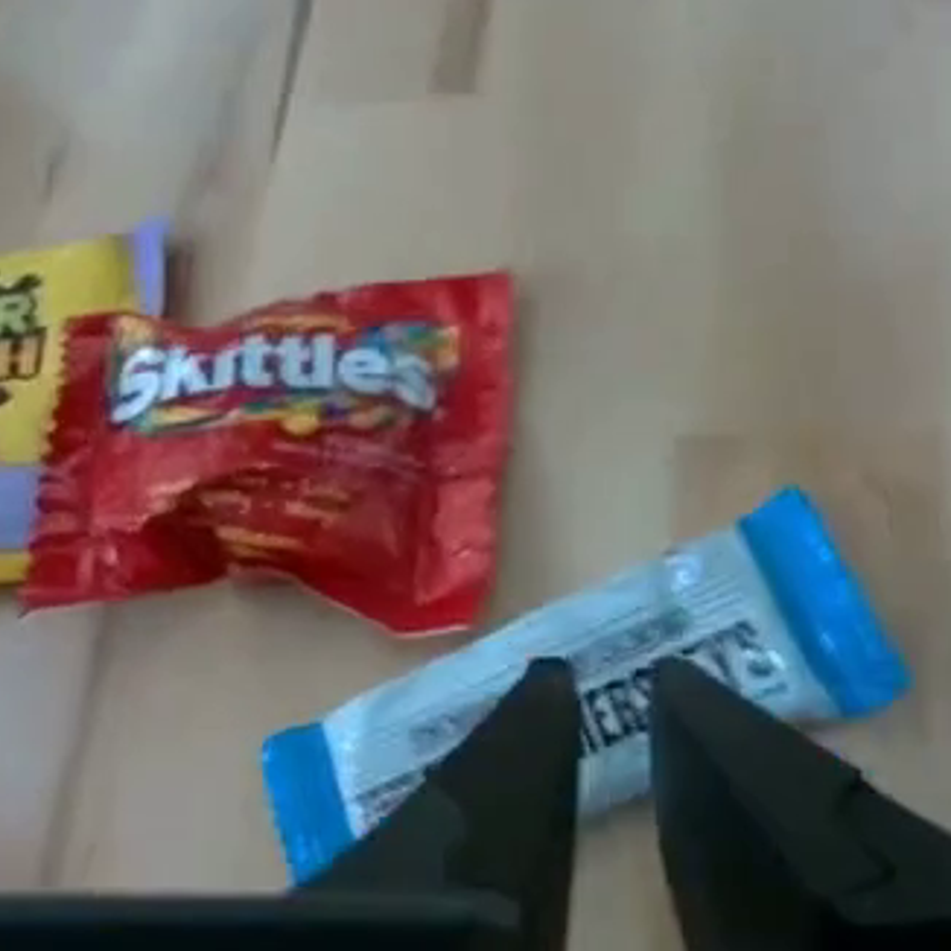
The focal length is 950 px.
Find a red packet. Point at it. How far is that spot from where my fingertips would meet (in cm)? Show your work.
Where the fingertips would meet: at (615, 700), depth ≈ 11.0 cm
Red packet: at (275, 447), depth ≈ 15.1 cm
Ahead = object depth - fingertip depth = 15.1 - 11.0 = 4.1 cm
Right of the fingertips ≈ -5.0 cm
Down from the fingertips ≈ -3.3 cm
Straight-line distance = √(ahead² + right² + down²) = √(4.1² + (-5.0)² + (-3.3)²) = 7.3 cm
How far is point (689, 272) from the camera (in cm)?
16.5
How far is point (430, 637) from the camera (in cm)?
15.1
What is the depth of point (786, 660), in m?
0.135
